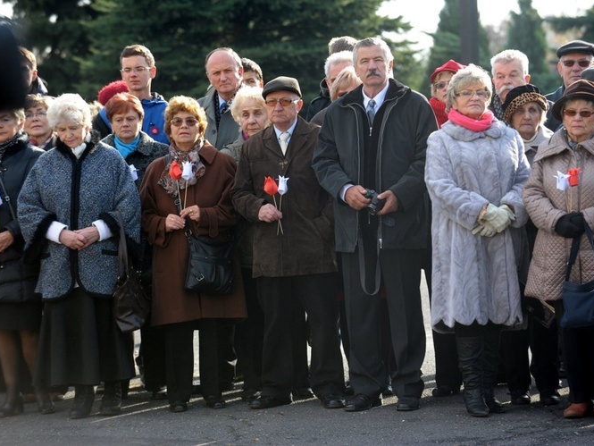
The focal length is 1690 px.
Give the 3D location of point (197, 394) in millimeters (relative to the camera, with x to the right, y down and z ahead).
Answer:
(-760, 1315, 12960)

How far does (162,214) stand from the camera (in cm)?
1225

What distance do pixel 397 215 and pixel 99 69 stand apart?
70.7ft

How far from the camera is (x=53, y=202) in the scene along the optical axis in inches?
473

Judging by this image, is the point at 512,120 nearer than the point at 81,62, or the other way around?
the point at 512,120

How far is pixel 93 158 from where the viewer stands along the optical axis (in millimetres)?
12104

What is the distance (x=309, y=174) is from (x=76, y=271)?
178 centimetres

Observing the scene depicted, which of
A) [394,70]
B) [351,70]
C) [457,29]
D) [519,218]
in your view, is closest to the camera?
[519,218]

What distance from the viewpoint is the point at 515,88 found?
12.1 meters

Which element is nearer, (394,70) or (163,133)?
(163,133)

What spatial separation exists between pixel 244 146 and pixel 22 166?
173cm

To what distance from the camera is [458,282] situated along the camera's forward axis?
10853 mm

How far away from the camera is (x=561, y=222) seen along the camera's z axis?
10413 mm

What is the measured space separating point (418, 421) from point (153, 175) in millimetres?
2910

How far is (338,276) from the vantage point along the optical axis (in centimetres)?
1229

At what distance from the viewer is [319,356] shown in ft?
38.9

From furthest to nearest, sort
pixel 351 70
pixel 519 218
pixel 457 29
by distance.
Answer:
pixel 457 29 → pixel 351 70 → pixel 519 218

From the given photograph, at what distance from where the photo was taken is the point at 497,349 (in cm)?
1120

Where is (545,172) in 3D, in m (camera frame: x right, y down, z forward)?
(1.58, -0.32, 10.76)

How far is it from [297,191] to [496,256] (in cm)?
173

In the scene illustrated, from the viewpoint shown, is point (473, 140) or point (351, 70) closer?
point (473, 140)

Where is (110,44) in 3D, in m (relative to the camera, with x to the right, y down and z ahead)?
(-3.47, -3.32, 31.39)

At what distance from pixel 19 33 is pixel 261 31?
28.1 m
